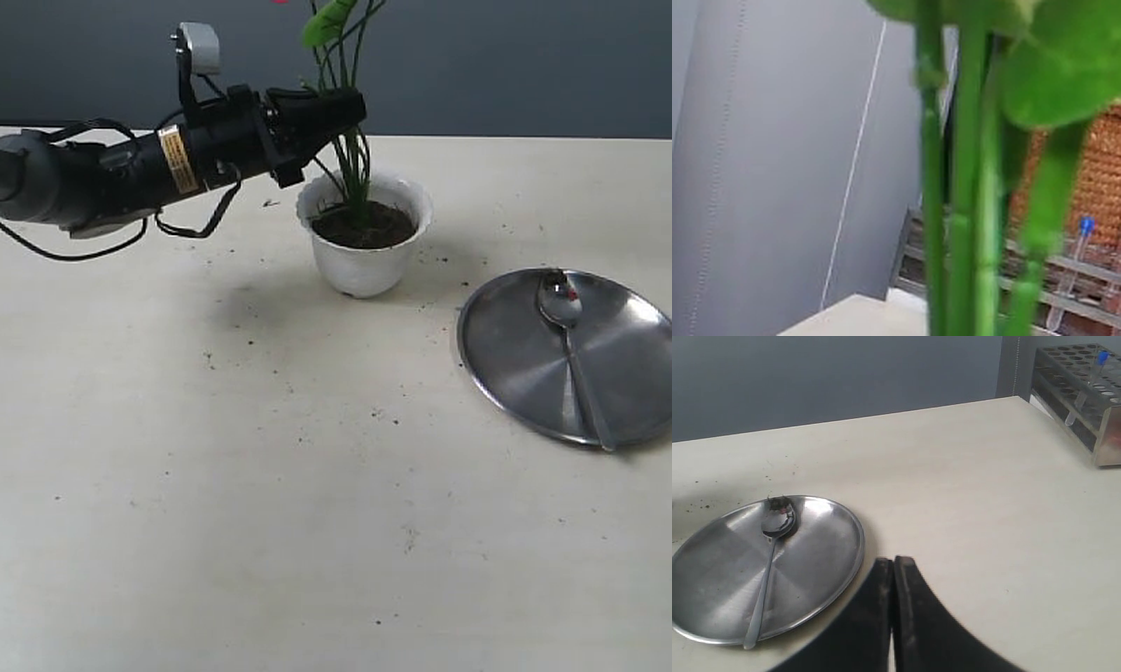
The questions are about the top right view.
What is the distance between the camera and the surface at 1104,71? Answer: 9 centimeters
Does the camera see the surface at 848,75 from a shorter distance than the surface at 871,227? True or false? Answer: true
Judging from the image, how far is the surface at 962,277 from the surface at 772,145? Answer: 120 centimeters
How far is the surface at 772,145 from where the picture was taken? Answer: 128 centimeters
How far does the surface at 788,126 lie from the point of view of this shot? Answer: 131 centimeters
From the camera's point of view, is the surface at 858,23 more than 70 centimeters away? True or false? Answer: true
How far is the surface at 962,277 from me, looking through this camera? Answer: 10 centimeters
